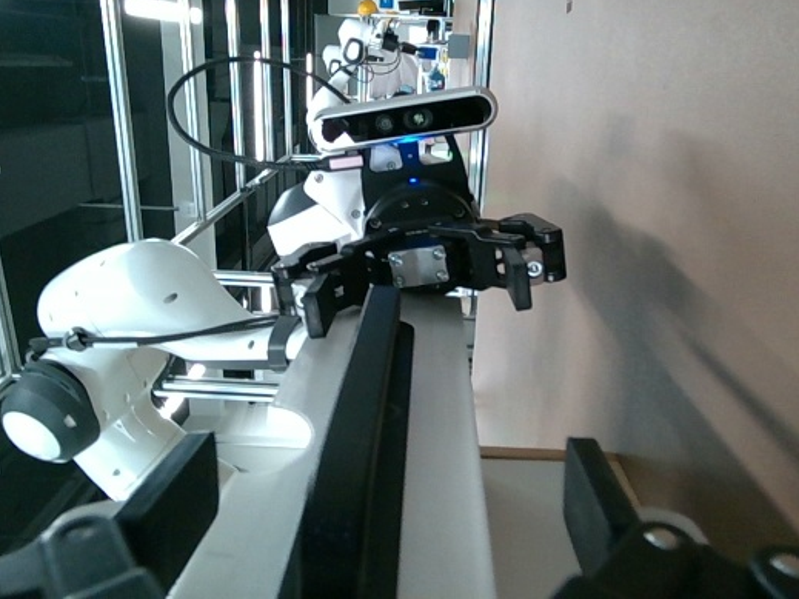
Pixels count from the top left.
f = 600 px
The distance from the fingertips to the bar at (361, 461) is 0.4 in.
